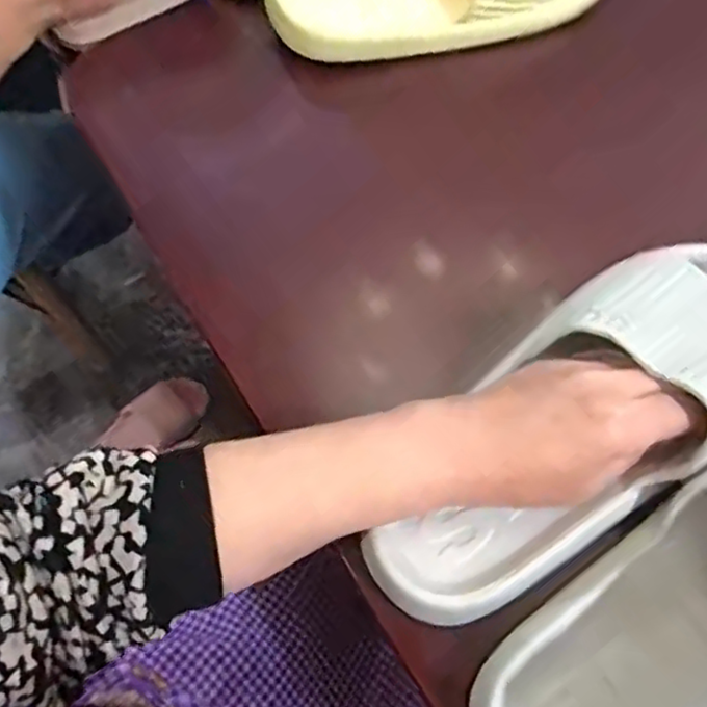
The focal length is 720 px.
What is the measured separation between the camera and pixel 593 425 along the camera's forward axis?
1.082 feet

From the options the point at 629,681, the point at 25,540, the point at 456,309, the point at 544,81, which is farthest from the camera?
the point at 456,309

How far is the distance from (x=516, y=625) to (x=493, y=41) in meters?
0.388

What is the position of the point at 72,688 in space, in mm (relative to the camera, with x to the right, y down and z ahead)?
(-128, 153, 318)

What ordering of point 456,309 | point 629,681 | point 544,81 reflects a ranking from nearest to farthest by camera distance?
1. point 629,681
2. point 544,81
3. point 456,309

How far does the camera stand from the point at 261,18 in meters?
0.524

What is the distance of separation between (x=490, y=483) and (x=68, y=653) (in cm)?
20.7

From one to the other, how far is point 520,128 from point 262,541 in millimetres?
383

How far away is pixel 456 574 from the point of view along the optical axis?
1.161ft

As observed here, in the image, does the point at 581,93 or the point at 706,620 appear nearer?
the point at 706,620

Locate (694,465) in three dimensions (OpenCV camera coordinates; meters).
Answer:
(0.163, 0.054, 0.338)

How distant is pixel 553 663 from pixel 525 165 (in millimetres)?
382

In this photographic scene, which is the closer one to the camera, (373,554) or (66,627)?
(66,627)

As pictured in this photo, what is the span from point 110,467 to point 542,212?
0.409m

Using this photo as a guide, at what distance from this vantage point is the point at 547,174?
0.581 m

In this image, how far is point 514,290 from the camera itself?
0.620 meters

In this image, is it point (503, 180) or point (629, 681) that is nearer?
point (629, 681)

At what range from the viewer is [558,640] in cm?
34.0

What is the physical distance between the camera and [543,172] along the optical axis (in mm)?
579

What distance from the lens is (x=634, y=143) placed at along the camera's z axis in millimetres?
574

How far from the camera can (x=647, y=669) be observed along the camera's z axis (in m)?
0.344

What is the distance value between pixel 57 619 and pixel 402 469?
0.546ft

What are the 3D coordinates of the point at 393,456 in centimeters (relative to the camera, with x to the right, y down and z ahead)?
(1.9, 4.9, 33.5)
